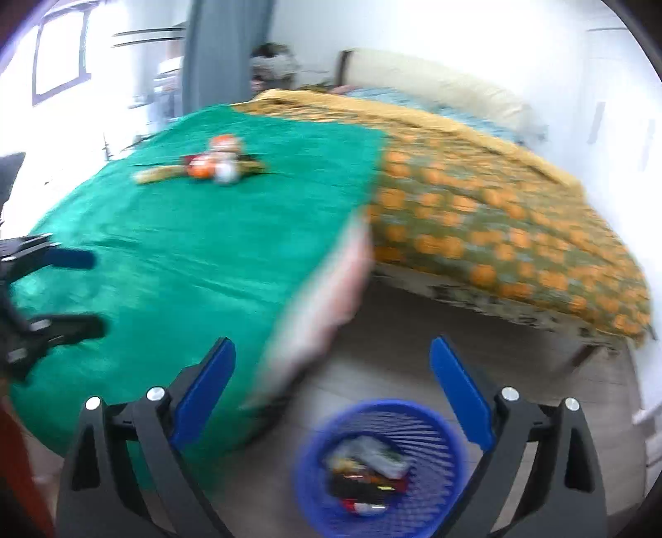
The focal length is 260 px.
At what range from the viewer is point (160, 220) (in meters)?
0.259

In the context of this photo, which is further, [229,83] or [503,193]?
[229,83]

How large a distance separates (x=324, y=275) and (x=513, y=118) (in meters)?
2.343

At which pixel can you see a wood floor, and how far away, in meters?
(476, 344), 0.702 meters

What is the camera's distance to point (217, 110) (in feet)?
2.167

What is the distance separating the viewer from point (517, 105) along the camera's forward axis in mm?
1337

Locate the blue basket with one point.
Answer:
[305, 455]

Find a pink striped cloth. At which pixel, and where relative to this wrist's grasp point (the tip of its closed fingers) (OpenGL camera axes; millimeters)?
(326, 298), offset (-5, 15, -84)

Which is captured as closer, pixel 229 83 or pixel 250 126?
pixel 250 126

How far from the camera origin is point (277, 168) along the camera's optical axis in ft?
1.299

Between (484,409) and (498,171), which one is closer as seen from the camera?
(484,409)

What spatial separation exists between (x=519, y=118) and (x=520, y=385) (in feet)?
6.876

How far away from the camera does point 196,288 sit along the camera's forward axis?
0.627ft

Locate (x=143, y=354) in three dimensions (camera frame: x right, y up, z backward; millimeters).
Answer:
(-136, -59, -141)

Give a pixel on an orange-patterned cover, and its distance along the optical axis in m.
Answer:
(496,215), 0.436 m

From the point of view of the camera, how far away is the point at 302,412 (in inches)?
21.02

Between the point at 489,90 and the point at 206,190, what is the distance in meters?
2.288

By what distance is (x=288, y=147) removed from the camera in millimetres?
479

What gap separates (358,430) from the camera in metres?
0.437

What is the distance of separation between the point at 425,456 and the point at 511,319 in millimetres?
455

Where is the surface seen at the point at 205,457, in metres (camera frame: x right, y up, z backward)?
(-0.083, -0.122, -0.120)
